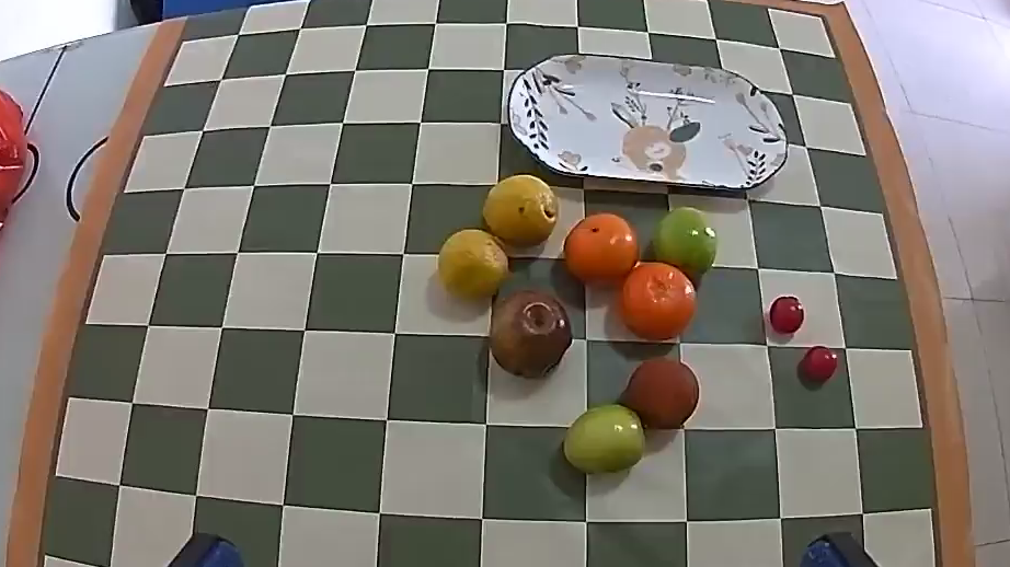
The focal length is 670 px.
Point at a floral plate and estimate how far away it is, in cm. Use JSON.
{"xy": [620, 118], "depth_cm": 62.1}
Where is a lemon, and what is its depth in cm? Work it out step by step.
Pixel: (473, 266)
Endpoints: (437, 263), (507, 263)
Size in the image = 507 - 437 = 70 px
True size: about 5.5 cm
Depth = focal length * true size / size in the image = 670 * 5.5 / 70 = 52.6 cm
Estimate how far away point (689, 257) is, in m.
0.536
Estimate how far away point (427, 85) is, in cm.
64.2
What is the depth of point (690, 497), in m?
0.497
